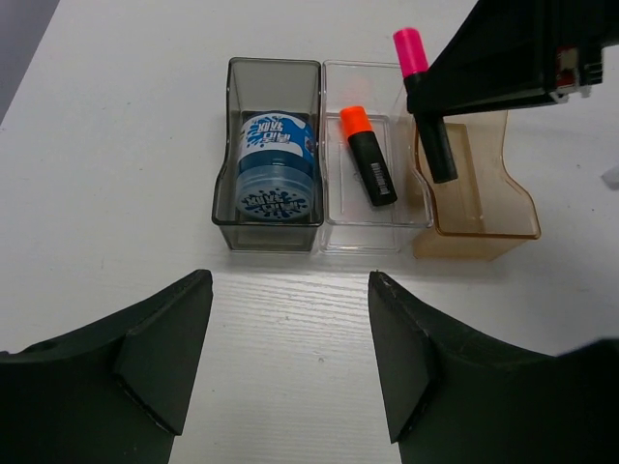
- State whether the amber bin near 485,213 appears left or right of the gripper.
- right
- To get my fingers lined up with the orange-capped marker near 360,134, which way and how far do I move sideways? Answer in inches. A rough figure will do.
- 2 inches right
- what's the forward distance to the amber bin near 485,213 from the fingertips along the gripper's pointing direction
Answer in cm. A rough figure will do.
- roughly 16 centimeters
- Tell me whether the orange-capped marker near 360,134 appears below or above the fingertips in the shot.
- above
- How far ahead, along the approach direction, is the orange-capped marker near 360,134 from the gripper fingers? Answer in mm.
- roughly 220 millimeters
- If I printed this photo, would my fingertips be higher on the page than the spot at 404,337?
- yes
